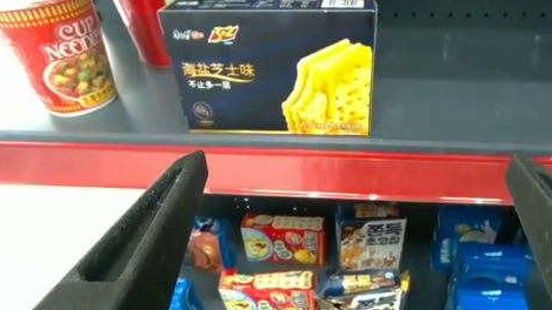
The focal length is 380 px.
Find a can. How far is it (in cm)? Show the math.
Pixel: (50, 31)
Edge pixels: (38, 3), (71, 115)
Span in pixels = sqrt((71 - 38)^2 + (115 - 3)^2) = 117 px
Actual span: about 10.1 cm
Depth = focal length * actual span / span in pixels = 380 * 10.1 / 117 = 32.8 cm
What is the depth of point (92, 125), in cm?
35.3
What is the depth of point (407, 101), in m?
0.375
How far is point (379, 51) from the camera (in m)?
0.472
